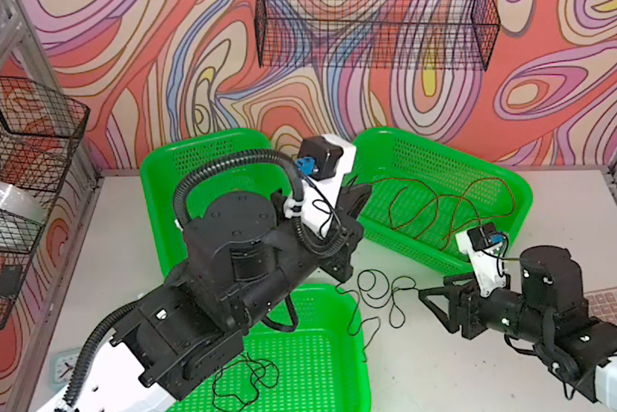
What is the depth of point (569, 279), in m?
0.630
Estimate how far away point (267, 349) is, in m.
0.954
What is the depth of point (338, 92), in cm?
114.0
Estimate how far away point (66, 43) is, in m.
1.031
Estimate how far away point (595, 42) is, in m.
1.063
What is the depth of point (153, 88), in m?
1.114
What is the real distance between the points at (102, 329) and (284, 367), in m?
0.513
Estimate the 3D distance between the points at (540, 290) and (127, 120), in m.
0.897
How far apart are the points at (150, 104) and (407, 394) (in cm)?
76.2
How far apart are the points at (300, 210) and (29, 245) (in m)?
0.460
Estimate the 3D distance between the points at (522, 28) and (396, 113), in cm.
29.2
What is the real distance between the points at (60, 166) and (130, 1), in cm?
35.5
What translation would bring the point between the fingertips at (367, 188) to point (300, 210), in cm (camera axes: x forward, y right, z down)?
-10.8, -6.7, 2.6
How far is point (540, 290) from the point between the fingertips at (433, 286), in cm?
20.1
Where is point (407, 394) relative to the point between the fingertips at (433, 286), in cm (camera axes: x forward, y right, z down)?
7.7, -2.9, 18.5
